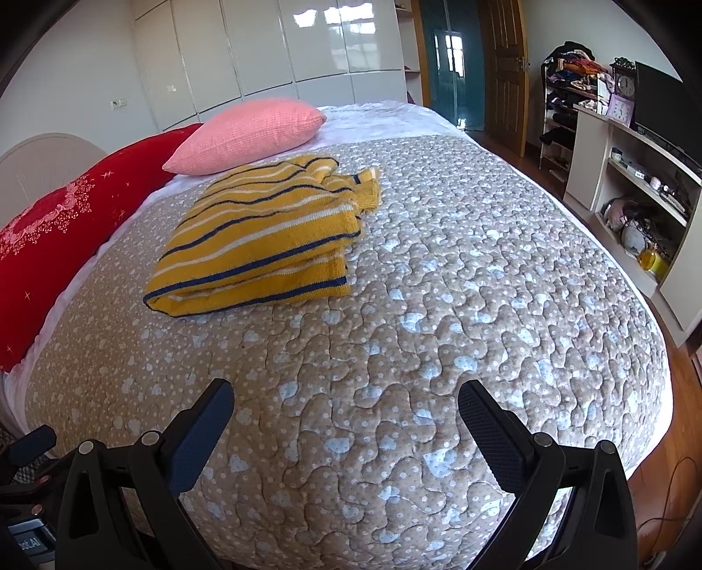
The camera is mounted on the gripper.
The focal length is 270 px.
Measured from the camera, the surface at (280, 450) is 14.4 centimeters away.
The distance from the camera to the surface at (350, 318) is 20.3 centimeters.
The camera is separated from the surface at (237, 427) by 15.4 centimeters.
The distance from the camera to the surface at (356, 100) is 170.8 centimeters.
The estimated depth of the surface at (272, 187) from the camera is 24.6 centimeters.
